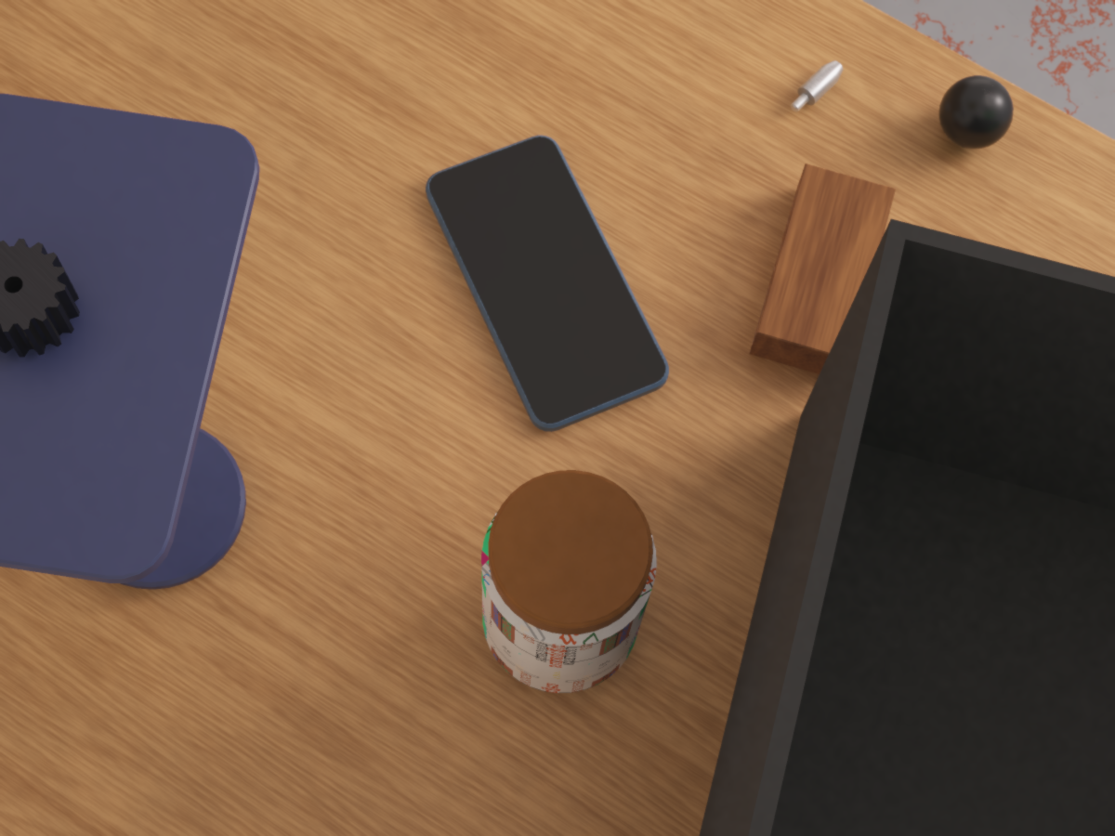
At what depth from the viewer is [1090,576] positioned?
87.4 cm

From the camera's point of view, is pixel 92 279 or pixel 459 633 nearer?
pixel 92 279

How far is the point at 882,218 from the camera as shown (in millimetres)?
915

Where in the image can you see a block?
(819, 266)

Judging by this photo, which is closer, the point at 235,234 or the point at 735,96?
the point at 235,234

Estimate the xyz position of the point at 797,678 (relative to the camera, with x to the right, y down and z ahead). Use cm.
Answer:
(8.7, 9.4, 62.9)

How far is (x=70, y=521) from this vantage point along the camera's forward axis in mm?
635

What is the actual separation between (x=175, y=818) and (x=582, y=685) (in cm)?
20.2

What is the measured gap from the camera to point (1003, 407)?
2.662 ft

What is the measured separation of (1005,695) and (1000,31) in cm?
142.1

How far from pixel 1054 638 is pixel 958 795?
0.095m

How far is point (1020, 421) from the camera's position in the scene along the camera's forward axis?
820 millimetres

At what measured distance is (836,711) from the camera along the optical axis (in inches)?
33.26

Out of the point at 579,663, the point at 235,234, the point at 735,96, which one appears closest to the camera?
the point at 235,234

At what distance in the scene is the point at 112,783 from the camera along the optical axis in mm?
823

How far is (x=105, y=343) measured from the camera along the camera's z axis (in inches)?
26.03

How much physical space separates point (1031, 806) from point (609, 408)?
0.934 feet

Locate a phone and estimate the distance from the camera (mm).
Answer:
[546,283], 916 mm

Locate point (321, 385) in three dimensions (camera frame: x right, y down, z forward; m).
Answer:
(-0.122, -0.017, 0.900)
